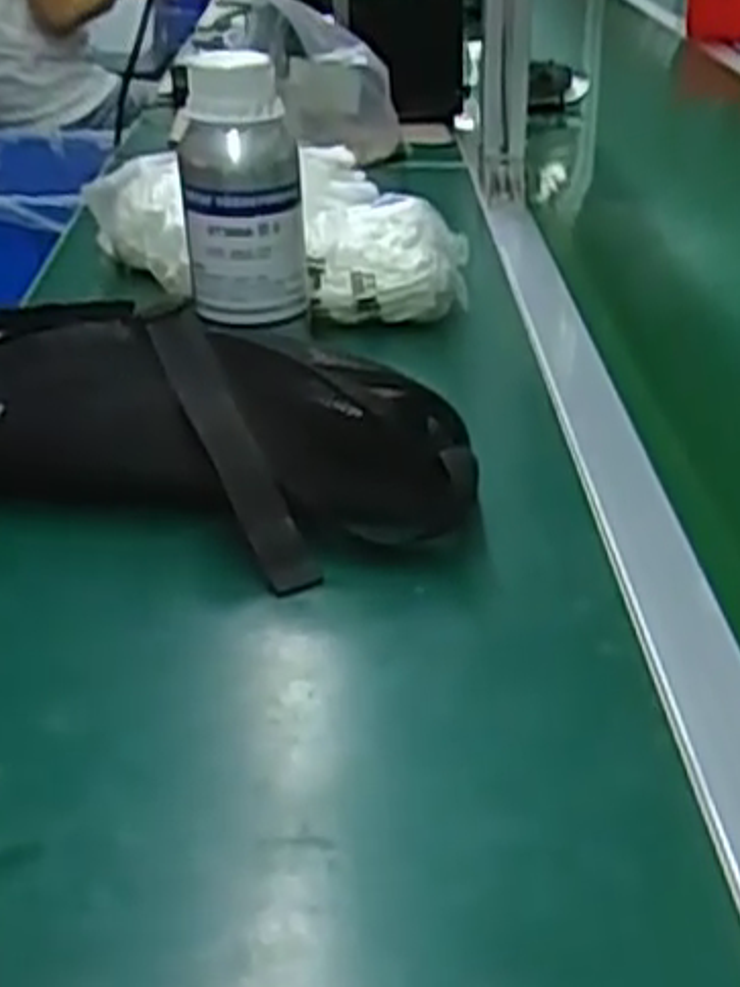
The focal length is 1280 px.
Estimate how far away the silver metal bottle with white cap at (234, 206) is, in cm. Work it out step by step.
Edges: (229, 50), (252, 328)
Actual size ≈ 16.5 cm
Size in the image = √((252 - 229)² + (328 - 50)²) = 279 px
Depth = focal length × actual size / size in the image = 1280 × 16.5 / 279 = 75.7 cm
